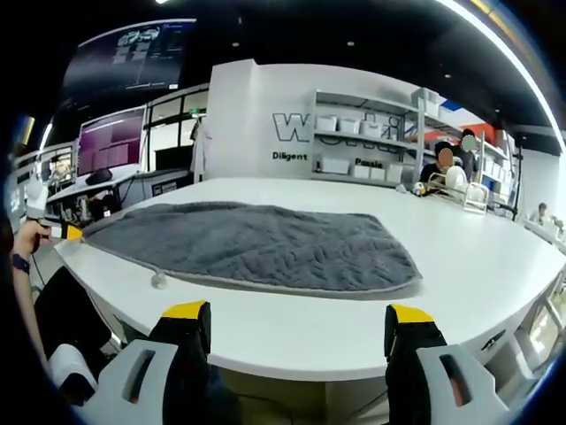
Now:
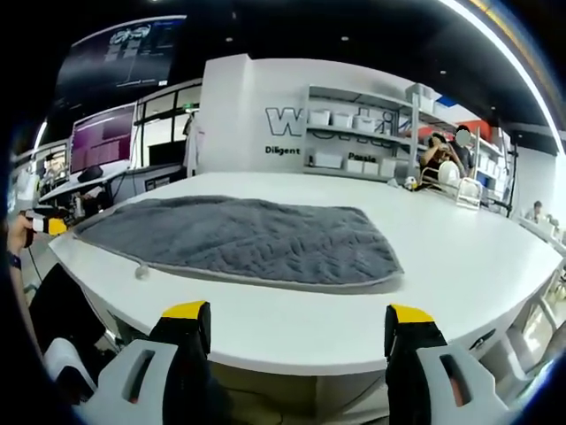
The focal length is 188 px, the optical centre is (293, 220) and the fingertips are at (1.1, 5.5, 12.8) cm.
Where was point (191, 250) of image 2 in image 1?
[211, 258]
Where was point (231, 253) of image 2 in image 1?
[254, 262]
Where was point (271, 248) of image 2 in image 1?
[294, 256]
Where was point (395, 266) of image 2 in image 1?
[414, 272]
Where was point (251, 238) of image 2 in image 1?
[271, 246]
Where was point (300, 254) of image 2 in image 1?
[322, 262]
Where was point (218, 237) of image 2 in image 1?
[238, 245]
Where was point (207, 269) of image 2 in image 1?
[230, 278]
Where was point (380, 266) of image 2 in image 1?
[399, 272]
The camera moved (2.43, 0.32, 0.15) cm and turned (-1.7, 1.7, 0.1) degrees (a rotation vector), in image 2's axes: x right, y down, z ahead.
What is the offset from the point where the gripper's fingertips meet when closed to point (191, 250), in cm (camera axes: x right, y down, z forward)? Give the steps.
Same point in image 1: (211, 258)
Lens distortion: too large to triangulate
Depth by eye ≈ 24.6 cm
Right of the camera ≈ -15.2 cm
Down from the camera ≈ 4.3 cm
From the fingertips = (right, down, depth) - fingertips = (-15.2, 4.3, 24.6) - (1.1, 5.5, 12.8) = (-16.3, -1.2, 11.8) cm
Between the fingers? no
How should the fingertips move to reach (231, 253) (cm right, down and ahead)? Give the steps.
Same point in image 1: (254, 262)
Lens distortion: too large to triangulate
Depth by eye ≈ 24.8 cm
Right of the camera ≈ -8.7 cm
Down from the camera ≈ 4.5 cm
From the fingertips = (right, down, depth) - fingertips = (-8.7, 4.5, 24.8) - (1.1, 5.5, 12.8) = (-9.8, -1.0, 12.0) cm
Between the fingers? no
